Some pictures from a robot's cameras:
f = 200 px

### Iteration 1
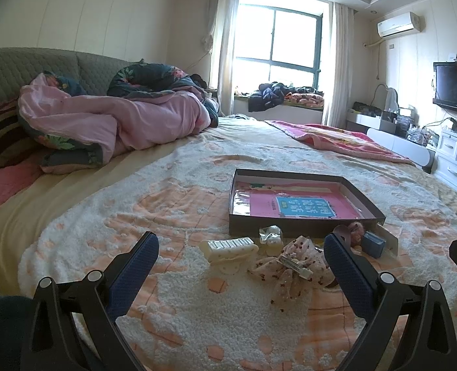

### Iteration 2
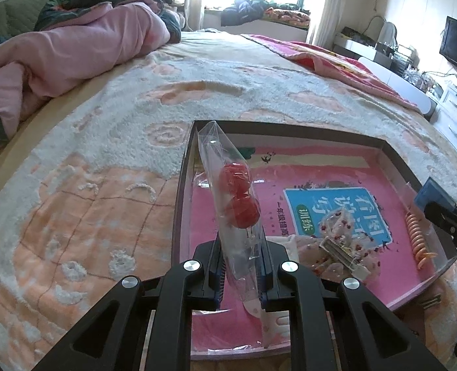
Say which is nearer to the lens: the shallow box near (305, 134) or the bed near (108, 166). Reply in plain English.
Between the shallow box near (305, 134) and the bed near (108, 166), the lens is nearest to the bed.
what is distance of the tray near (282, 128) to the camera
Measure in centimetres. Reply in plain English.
Looking through the camera, the tray near (282, 128) is about 23.8cm away.
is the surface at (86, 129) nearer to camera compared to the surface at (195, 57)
yep
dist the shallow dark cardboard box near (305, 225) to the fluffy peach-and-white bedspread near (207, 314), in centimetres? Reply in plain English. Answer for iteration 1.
The direct distance between the shallow dark cardboard box near (305, 225) and the fluffy peach-and-white bedspread near (207, 314) works out to 20.3cm.
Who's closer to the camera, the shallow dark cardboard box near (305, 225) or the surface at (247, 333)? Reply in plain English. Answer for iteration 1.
Measured from the camera, the closer of the shallow dark cardboard box near (305, 225) and the surface at (247, 333) is the surface at (247, 333).
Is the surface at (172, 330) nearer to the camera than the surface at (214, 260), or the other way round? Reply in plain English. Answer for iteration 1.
Of the surface at (214, 260) and the surface at (172, 330), the shallower in depth is the surface at (172, 330).
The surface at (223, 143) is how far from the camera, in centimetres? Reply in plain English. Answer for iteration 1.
The distance between the lens and the surface at (223, 143) is 89.9cm.
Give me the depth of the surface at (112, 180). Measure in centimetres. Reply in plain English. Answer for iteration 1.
The depth of the surface at (112, 180) is 47.3cm.
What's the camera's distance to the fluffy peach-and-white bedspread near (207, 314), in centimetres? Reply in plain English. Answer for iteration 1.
Measured from the camera, the fluffy peach-and-white bedspread near (207, 314) is 18.2cm away.
